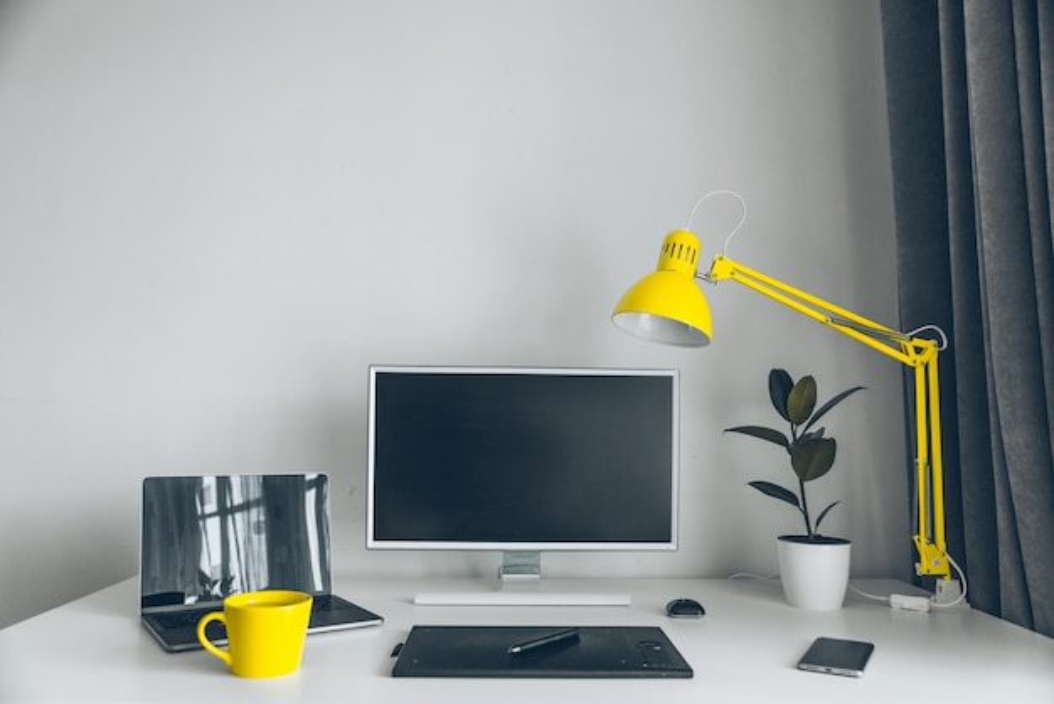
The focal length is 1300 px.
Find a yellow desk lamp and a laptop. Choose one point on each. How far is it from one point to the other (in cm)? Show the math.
Yellow desk lamp: at (692, 325), depth: about 195.9 cm
Laptop: at (234, 551), depth: about 202.5 cm
Gap across the image: about 79.0 cm
Depth gap = 202.5 - 195.9 = 6.6 cm
Total distance = sqrt(gap across the image^2 + depth gap^2) = sqrt(79.0^2 + 6.6^2) = 79.3 cm
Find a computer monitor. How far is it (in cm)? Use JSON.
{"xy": [522, 464], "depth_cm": 212.4}
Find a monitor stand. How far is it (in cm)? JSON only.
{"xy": [521, 588], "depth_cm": 213.7}
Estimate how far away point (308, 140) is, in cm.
234.1
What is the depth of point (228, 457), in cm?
230.5
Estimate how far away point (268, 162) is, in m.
2.338
